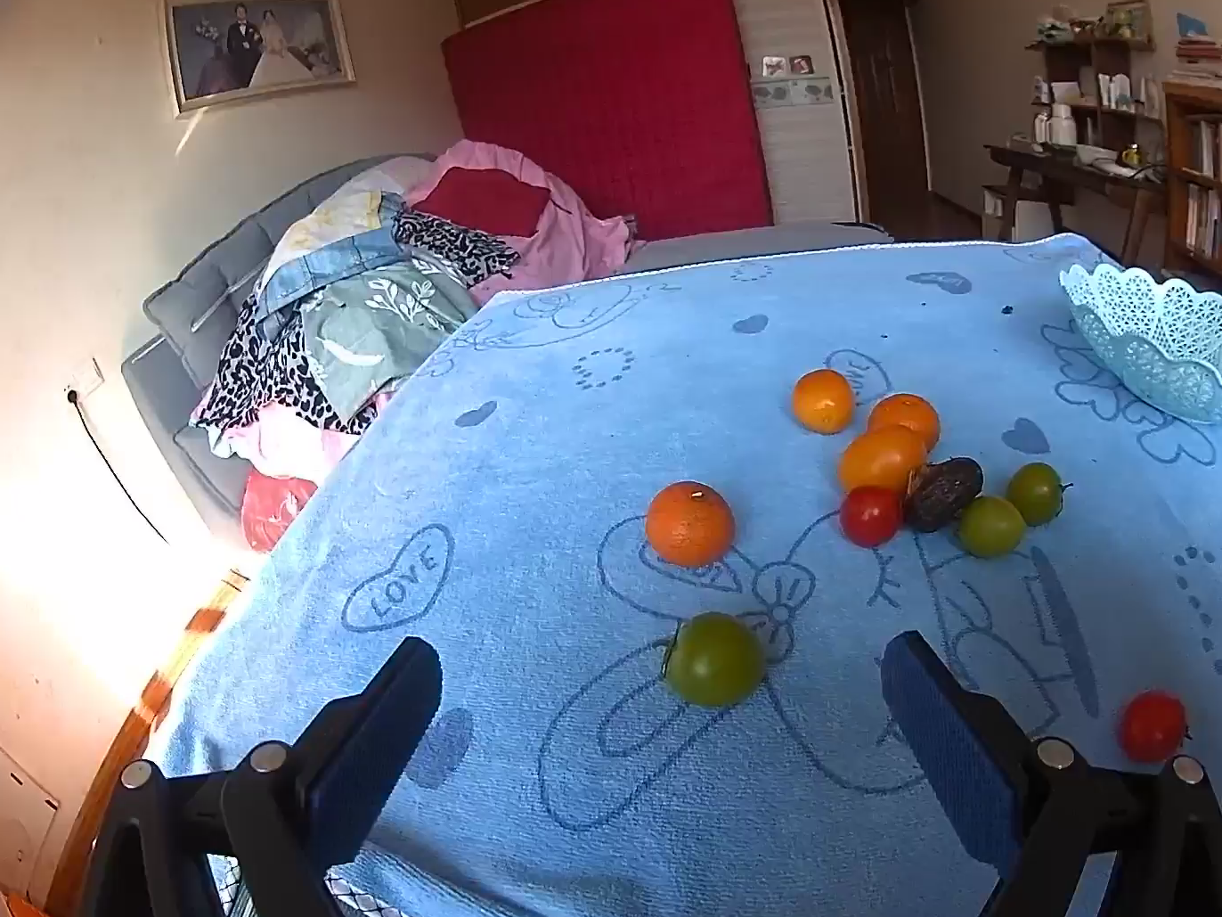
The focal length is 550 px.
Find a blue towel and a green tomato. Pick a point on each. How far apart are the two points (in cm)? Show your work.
Blue towel: at (589, 830), depth ~ 15.5 cm
Green tomato: at (712, 665), depth ~ 17.5 cm
Difference across the image ~ 6.8 cm
Depth difference = 17.5 - 15.5 = 2.0 cm
Straight-line distance = sqrt(difference across the image**2 + depth difference**2) = sqrt(6.8**2 + 2.0**2) = 7.1 cm
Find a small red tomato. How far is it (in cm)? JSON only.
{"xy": [871, 516], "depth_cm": 22.4}
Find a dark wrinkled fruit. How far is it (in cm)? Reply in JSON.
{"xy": [945, 487], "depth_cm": 21.2}
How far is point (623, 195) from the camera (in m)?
2.893
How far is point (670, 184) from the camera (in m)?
2.820
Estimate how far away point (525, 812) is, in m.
0.162
